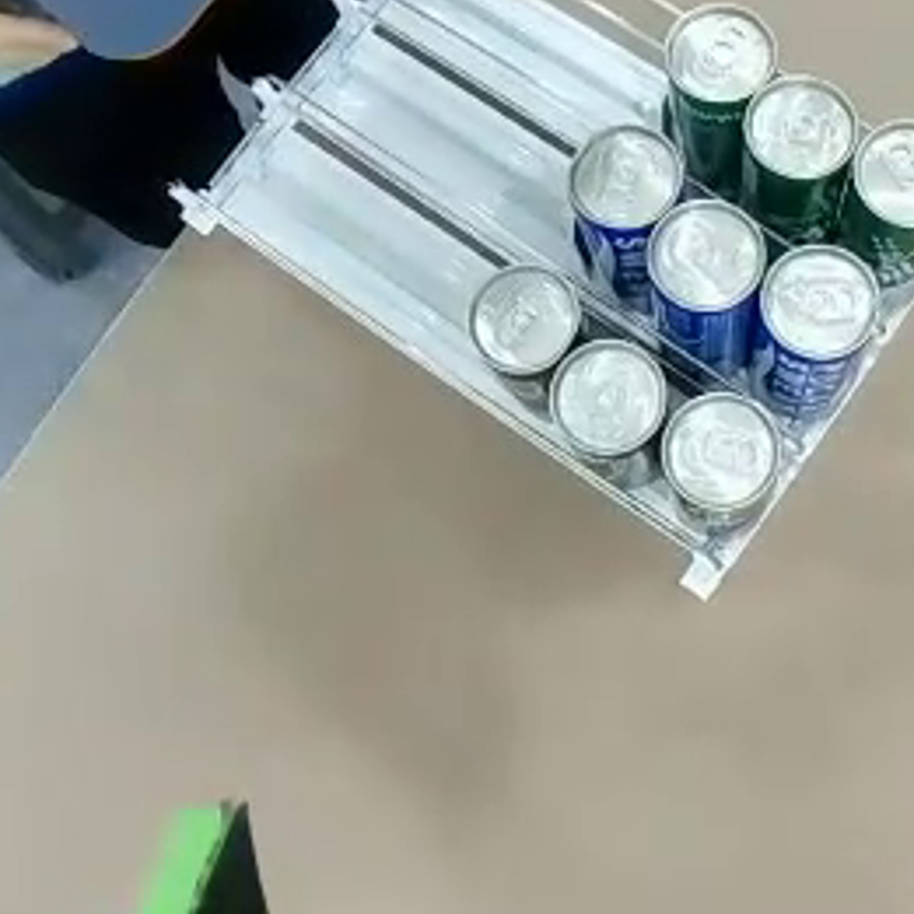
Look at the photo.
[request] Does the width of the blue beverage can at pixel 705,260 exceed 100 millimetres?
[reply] no
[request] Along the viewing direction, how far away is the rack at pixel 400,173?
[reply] ~713 millimetres
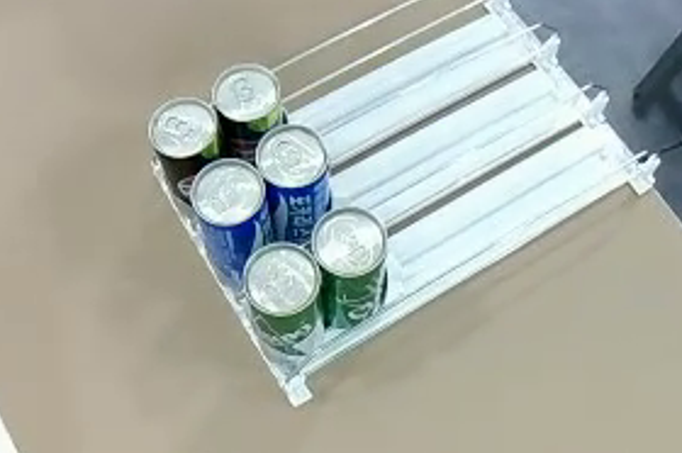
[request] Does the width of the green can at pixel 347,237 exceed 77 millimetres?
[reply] no
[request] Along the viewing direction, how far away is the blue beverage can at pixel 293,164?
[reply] ~610 millimetres
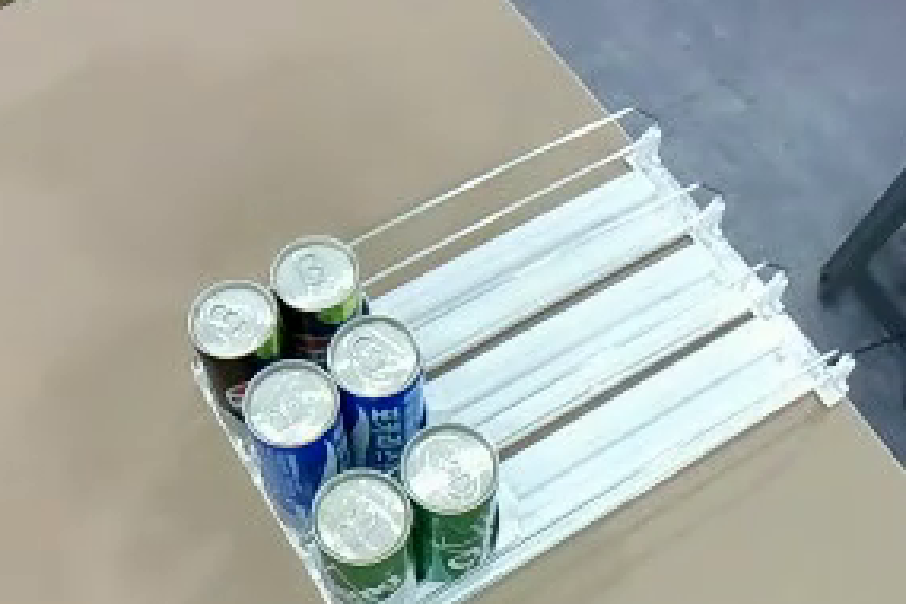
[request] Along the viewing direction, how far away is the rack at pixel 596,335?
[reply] ~783 millimetres
